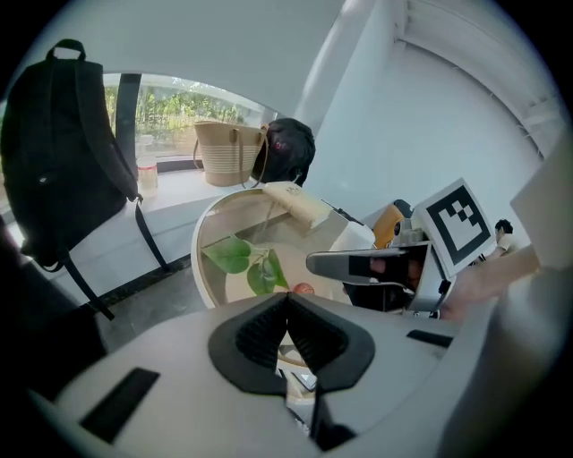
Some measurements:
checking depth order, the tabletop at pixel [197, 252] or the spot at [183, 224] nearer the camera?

The tabletop at pixel [197, 252].

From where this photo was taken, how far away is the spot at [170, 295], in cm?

Roughly 46.8 centimeters.

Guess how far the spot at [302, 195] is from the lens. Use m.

It's 0.500 meters away.

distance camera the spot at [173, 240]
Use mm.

Roughly 450 millimeters.

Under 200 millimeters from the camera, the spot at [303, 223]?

No

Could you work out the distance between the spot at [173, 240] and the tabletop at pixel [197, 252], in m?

0.372 meters

